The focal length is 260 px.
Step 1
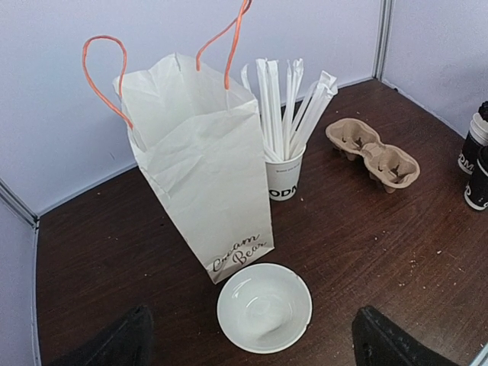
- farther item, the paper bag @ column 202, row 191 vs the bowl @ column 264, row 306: the bowl
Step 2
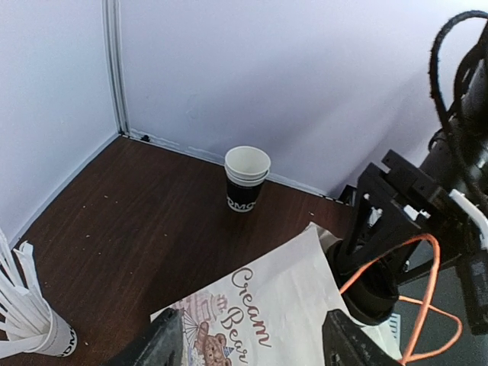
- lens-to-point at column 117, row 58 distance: 58.1 cm
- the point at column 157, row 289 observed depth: 41.6 cm
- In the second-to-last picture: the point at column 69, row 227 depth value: 48.5 cm
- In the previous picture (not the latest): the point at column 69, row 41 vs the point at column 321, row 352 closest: the point at column 321, row 352
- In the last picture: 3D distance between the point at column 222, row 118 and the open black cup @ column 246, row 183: 24.3 cm
